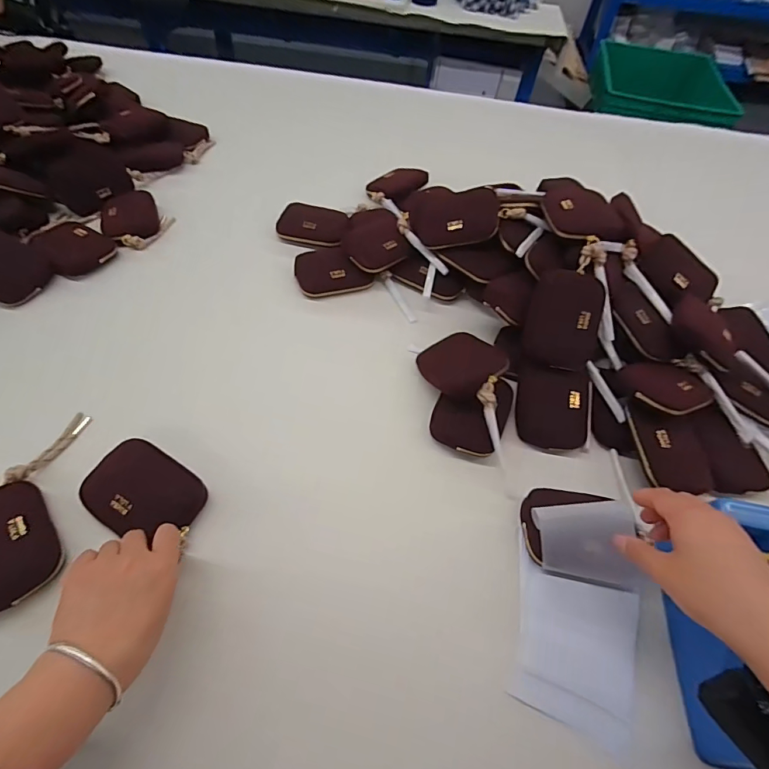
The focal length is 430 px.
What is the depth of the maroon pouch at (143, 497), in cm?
43.7
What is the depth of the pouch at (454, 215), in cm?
63.3
